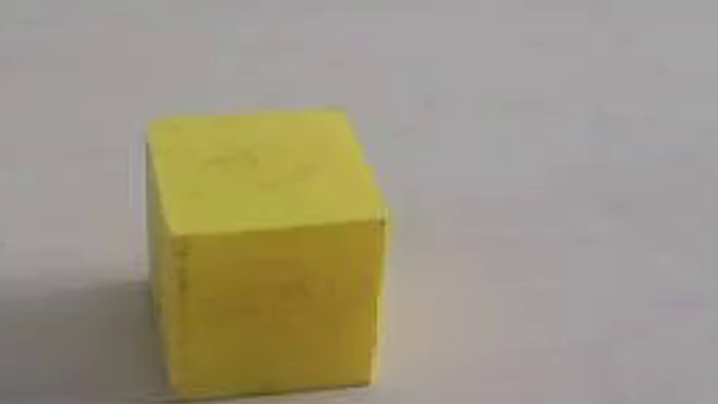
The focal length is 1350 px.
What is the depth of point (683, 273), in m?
0.43
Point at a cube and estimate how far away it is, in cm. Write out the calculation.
Position in the image: (265, 248)
Endpoints: (262, 114), (277, 394)
Apparent size = sqrt((277 - 262)^2 + (394 - 114)^2) = 280 px
Real size ≈ 8.0 cm
Distance from the camera = focal length * real size / apparent size = 1350 * 8.0 / 280 = 38.6 cm
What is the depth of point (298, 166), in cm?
37.1
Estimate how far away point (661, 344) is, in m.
0.40
